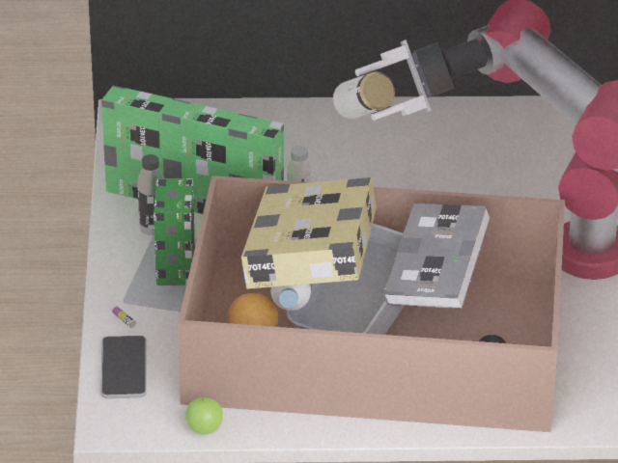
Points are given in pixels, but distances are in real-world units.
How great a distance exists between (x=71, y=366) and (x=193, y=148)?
3.037 feet

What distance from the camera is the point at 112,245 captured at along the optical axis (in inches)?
181.95

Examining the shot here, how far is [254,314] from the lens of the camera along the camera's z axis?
431.3cm

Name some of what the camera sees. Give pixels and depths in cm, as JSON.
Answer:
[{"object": "bottle", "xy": [148, 192], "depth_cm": 458.7}, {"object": "box", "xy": [184, 143], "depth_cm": 461.4}]

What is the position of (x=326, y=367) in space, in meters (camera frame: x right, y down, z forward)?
(0.028, 0.216, 4.204)

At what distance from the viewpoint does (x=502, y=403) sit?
4.211 metres

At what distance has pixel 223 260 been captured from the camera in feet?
15.034

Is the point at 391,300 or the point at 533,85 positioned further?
the point at 533,85

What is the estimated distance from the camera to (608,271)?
4544 millimetres

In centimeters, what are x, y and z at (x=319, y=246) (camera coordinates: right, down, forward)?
(1.6, 2.4, 420.9)

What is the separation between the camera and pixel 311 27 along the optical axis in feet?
16.059

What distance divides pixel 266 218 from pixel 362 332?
0.809ft

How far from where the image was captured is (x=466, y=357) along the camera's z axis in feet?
13.651

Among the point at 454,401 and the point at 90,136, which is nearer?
the point at 454,401

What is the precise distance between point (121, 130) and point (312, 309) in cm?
51.3

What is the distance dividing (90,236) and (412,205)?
608 millimetres

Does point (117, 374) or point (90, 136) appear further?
point (90, 136)

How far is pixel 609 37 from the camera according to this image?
4.923 m
